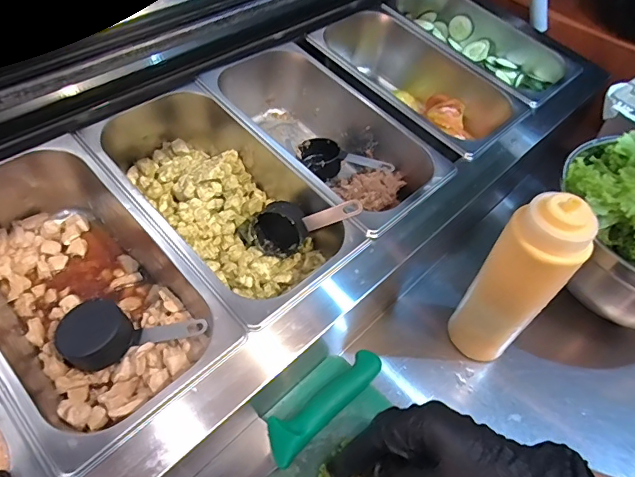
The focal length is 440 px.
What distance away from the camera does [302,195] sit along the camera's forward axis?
0.523 meters

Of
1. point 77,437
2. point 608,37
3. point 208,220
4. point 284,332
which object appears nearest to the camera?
point 77,437

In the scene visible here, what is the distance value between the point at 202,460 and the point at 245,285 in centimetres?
16.4

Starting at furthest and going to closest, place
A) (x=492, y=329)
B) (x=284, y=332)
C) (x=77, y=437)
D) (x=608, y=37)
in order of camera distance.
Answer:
(x=608, y=37)
(x=492, y=329)
(x=284, y=332)
(x=77, y=437)

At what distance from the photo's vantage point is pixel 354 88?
619 millimetres

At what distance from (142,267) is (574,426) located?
1.653 feet

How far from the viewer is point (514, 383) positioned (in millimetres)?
493

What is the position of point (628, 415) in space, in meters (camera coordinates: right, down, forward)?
(0.338, 0.192, 0.478)

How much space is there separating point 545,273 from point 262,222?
1.035ft

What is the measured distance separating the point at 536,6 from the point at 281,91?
561 millimetres

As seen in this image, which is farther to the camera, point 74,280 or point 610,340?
point 610,340

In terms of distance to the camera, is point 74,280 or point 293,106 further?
point 293,106

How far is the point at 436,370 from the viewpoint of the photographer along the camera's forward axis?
0.503 metres

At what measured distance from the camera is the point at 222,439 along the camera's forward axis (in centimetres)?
40.5

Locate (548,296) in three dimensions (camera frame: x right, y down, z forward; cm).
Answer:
(21.0, 5.3, 39.9)

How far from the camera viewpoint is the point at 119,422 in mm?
345

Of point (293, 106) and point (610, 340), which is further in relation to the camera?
point (293, 106)

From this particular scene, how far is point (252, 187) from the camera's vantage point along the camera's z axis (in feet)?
1.865

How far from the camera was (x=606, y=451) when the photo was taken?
459 millimetres

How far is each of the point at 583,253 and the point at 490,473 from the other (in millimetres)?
185

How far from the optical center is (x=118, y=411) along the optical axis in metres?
0.354

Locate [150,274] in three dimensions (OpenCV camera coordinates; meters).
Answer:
(-0.186, 0.040, 0.491)

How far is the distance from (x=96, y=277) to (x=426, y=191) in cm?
39.1
